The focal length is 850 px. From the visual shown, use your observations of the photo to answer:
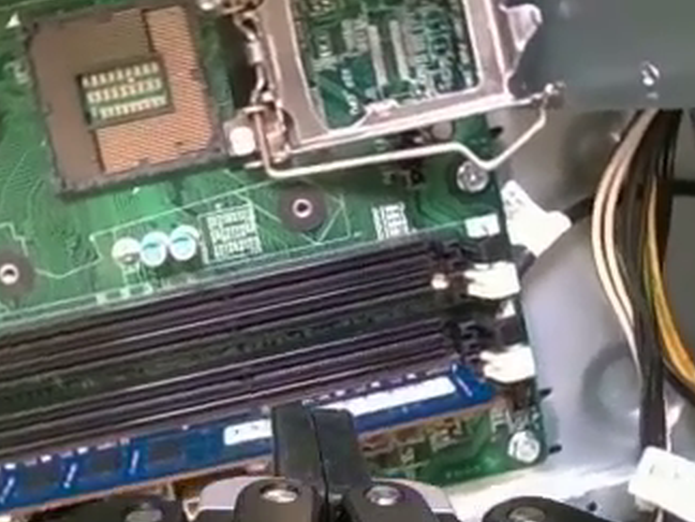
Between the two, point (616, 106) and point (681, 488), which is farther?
point (681, 488)

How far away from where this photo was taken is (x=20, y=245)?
202mm

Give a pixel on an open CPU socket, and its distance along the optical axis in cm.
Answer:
[127,93], 19.9 cm

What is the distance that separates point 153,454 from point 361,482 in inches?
3.15

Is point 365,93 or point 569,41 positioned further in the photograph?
point 365,93

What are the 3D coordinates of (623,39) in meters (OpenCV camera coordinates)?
(0.049, -0.039, 0.154)

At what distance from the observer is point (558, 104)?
18.9 centimetres

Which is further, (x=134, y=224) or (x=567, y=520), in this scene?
(x=134, y=224)

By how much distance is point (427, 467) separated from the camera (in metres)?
0.228

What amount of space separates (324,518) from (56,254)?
11.2 centimetres

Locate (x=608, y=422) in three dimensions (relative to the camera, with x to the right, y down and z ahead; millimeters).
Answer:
(70, 44, 244)

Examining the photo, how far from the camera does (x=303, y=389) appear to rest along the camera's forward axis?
212 mm

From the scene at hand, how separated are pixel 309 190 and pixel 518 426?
83mm

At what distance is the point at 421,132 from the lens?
201 mm

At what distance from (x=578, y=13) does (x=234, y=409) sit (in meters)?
0.120

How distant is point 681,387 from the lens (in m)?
0.231

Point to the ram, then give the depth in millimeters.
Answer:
(189, 462), 190 millimeters

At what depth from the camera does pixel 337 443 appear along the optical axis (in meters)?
0.149

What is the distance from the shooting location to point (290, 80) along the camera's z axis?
0.198m
